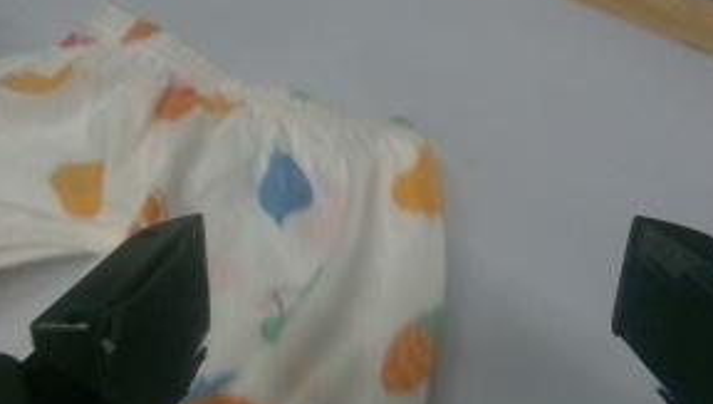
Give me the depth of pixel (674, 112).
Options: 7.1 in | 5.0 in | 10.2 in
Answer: 10.2 in
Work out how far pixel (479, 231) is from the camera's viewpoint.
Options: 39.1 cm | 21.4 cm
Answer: 21.4 cm
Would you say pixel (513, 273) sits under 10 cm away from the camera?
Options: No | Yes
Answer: No
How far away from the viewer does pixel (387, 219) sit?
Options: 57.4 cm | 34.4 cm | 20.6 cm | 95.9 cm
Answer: 20.6 cm
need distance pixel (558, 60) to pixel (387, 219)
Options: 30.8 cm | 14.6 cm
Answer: 14.6 cm
